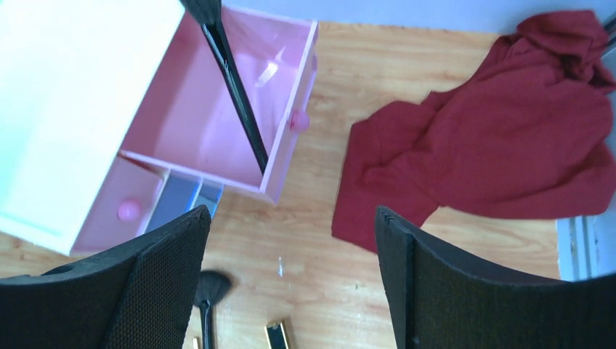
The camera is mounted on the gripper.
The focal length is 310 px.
(1) How far is it, along the gripper's heading, from the fingertips to the pink knob at pixel column 129, row 210 (meters)? Answer in a sentence.
Solution: Looking down the gripper's axis, the fingertips are behind the pink knob at pixel column 129, row 210 by 0.061 m.
(2) left or right to line up w/ the pink knob at pixel column 129, row 210? Answer in a sentence.
Solution: Relative to the end effector, the pink knob at pixel column 129, row 210 falls on the left.
